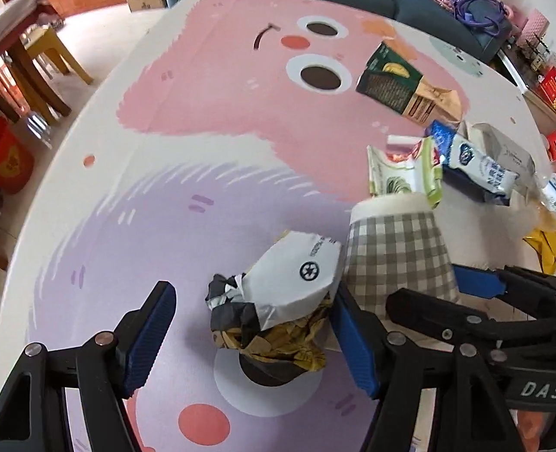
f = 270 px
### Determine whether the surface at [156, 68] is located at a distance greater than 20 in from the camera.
No.

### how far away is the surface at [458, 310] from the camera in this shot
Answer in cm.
Approx. 10.0 cm.

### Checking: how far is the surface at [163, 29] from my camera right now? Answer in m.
Approx. 0.255 m.

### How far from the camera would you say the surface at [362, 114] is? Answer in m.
Approx. 0.217 m.

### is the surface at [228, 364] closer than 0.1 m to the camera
No.

